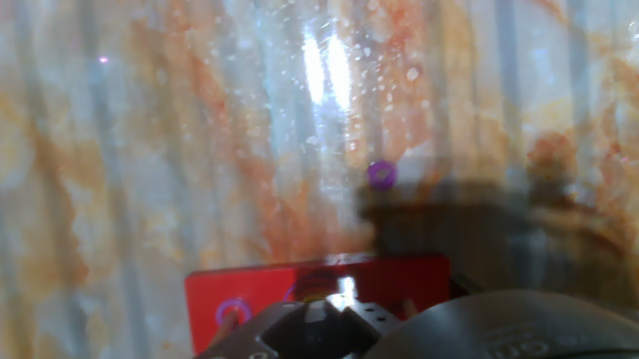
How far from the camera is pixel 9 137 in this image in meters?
0.312

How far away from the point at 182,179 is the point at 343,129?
0.116 m

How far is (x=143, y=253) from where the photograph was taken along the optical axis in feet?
1.044

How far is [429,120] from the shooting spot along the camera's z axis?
0.298 m

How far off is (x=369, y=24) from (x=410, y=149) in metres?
0.085

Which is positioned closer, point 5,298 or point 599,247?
point 599,247

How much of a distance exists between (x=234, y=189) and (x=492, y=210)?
0.577 feet

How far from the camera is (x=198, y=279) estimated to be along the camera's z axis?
308 mm

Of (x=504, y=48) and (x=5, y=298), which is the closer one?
(x=504, y=48)

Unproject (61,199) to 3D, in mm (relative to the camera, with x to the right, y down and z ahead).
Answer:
(-184, 13, 316)

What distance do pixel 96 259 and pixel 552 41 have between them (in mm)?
340

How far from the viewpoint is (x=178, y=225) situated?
0.315m

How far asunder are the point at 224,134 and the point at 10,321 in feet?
0.692

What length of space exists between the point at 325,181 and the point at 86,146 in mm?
166

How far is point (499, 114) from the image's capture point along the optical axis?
0.296m

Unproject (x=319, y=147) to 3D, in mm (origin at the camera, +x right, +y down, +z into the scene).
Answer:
(-5, -23, 304)

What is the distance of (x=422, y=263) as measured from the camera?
302 millimetres

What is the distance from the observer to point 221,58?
11.78 inches

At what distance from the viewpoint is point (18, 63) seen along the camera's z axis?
305 mm

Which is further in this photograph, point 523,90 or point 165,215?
point 165,215

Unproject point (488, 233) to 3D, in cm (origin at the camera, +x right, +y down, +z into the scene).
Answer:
(11.0, 3.5, 30.6)
